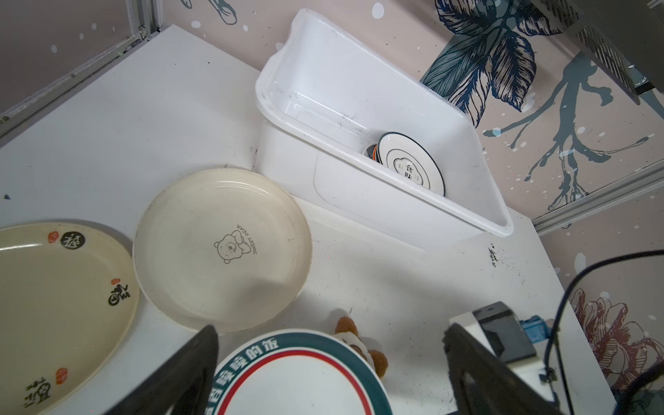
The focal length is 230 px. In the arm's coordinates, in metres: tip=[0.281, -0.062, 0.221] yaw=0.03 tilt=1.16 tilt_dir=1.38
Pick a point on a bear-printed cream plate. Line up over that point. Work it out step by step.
Bear-printed cream plate: at (222, 248)
Where the gripper would land: (251, 364)
Offset right in the picture ≈ -0.045 m
Offset up in the picture ≈ 0.117 m
Picture right, in the arm's axes = (cos(yaw), sin(yaw)) = (cos(0.03), sin(0.03)) = (1.000, 0.030)
Picture up, in the arm's axes = (-sin(yaw), cos(yaw)) = (-0.030, 1.000)
Move = offset right · picture right + offset up · picture up = -0.045 · (1.000, 0.030) + 0.117 · (-0.030, 1.000) = (-0.049, 0.116) m
Target = tip + move = (0.281, -0.062) + (-0.049, 0.116) = (0.232, 0.054) m
Distance to move = √((-0.049)² + 0.116²) = 0.126 m
Lined up before the move (within 0.02 m)? 0.126 ≥ 0.02, so no
